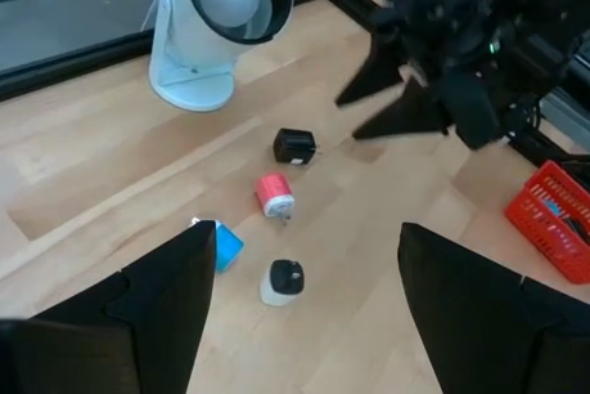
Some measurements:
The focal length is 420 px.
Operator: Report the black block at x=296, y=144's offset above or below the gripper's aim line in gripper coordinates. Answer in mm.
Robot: Down 84 mm.
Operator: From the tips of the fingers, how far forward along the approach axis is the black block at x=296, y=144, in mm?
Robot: Roughly 359 mm.
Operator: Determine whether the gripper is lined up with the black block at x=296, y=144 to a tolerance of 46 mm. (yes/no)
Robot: No.
